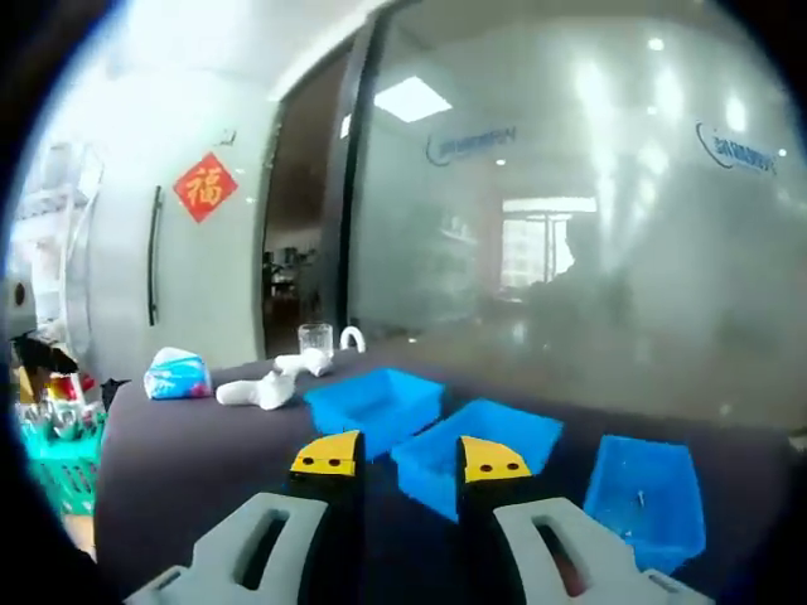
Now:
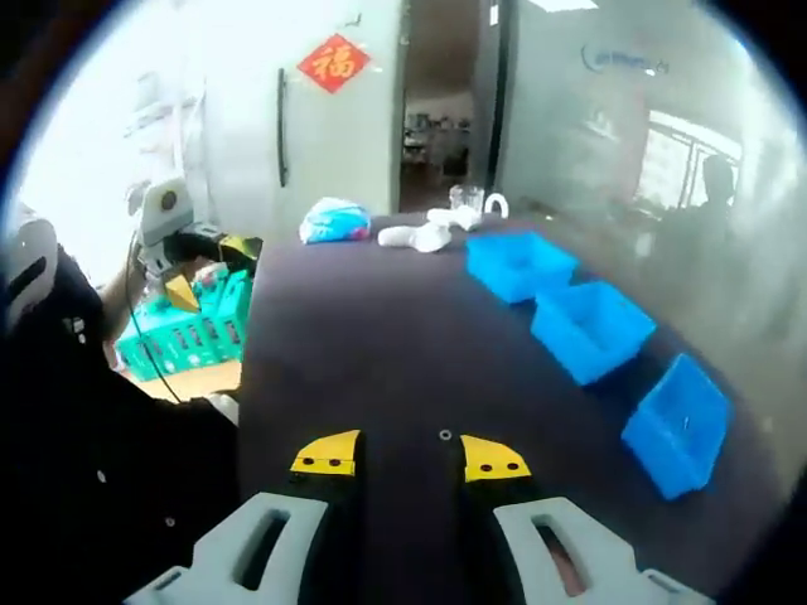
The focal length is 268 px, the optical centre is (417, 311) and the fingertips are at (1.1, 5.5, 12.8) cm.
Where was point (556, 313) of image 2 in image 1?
[423, 466]
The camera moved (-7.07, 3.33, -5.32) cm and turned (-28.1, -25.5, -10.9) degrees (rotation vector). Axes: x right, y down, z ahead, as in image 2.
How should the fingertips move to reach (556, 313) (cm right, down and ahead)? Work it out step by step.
Match in image 1: (423, 466)
Lens distortion: too large to triangulate
Estimated depth ≈ 27.2 cm
Right of the camera ≈ 15.7 cm
Down from the camera ≈ 0.2 cm
From the fingertips = (right, down, depth) - fingertips = (15.7, 0.2, 27.2) - (1.1, 5.5, 12.8) = (14.6, -5.3, 14.4) cm
Would the fingertips close on that exact spot? no
